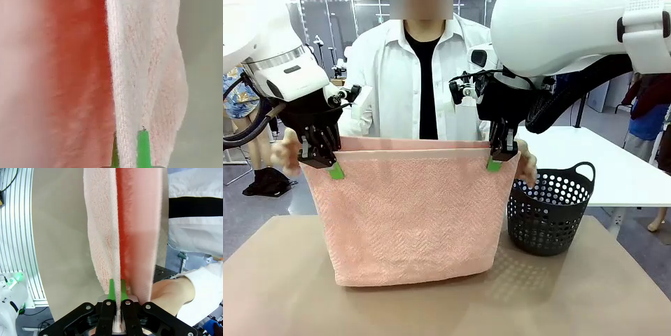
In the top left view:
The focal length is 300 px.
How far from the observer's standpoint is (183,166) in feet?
1.70

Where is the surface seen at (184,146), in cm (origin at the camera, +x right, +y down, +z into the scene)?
(12.8, 11.2, 50.7)

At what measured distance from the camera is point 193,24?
0.45m

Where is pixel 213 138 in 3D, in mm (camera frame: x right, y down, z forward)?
(176, 96, 488)

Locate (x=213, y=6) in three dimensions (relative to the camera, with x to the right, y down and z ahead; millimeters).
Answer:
(159, -120, 433)

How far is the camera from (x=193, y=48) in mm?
460

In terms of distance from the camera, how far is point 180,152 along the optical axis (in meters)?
0.51

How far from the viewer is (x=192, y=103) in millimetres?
483

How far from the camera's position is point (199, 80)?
0.47 meters

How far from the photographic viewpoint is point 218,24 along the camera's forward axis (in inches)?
17.22

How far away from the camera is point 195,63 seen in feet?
1.52

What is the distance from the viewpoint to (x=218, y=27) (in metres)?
0.44
